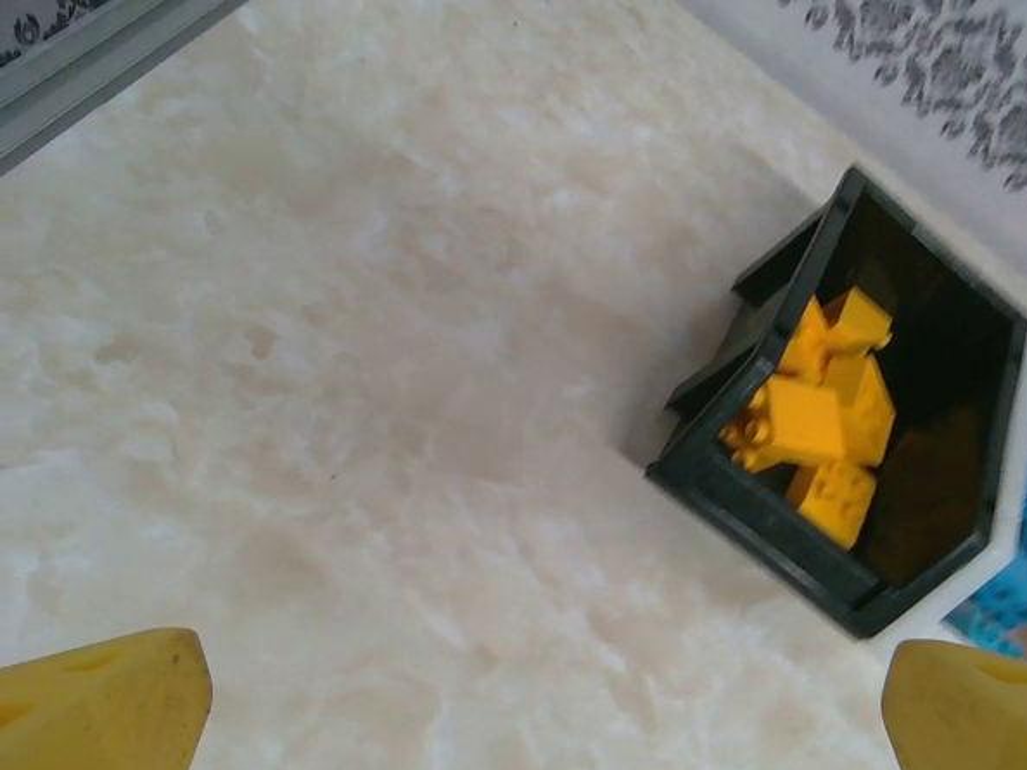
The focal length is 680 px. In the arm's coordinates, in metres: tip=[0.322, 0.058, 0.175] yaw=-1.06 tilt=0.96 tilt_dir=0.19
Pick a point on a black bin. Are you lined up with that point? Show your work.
Black bin: at (951, 362)
Going straight down, the gripper lands at: (347, 707)
Gap right in the image ≈ 0.278 m
Gap up in the image ≈ 0.169 m
Image right, in the arm's axes = (cos(yaw), sin(yaw)) = (cos(-1.06), sin(-1.06)) = (0.489, -0.872)
Image up, in the arm's axes = (-sin(yaw), cos(yaw)) = (0.872, 0.489)
Move = gap right × image right + gap up × image up = 0.278 × (0.489, -0.872) + 0.169 × (0.872, 0.489) = (0.283, -0.160) m
Target = tip + move = (0.322, 0.058) + (0.283, -0.160) = (0.605, -0.102) m
Length of the move = √(0.283² + (-0.160)²) = 0.325 m
Lined up (within 0.02 m)? 0.325 ≥ 0.02, so no
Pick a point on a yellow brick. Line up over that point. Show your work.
Yellow brick: at (832, 494)
Going straight down, the gripper lands at: (347, 707)
Gap right in the image ≈ 0.204 m
Gap up in the image ≈ 0.094 m
Image right, in the arm's axes = (cos(yaw), sin(yaw)) = (cos(-1.06), sin(-1.06)) = (0.489, -0.872)
Image up, in the arm's axes = (-sin(yaw), cos(yaw)) = (0.872, 0.489)
Move = gap right × image right + gap up × image up = 0.204 × (0.489, -0.872) + 0.094 × (0.872, 0.489) = (0.182, -0.132) m
Target = tip + move = (0.322, 0.058) + (0.182, -0.132) = (0.504, -0.074) m
Length of the move = √(0.182² + (-0.132)²) = 0.225 m
Lined up before moving (within 0.02 m)? 0.225 ≥ 0.02, so no
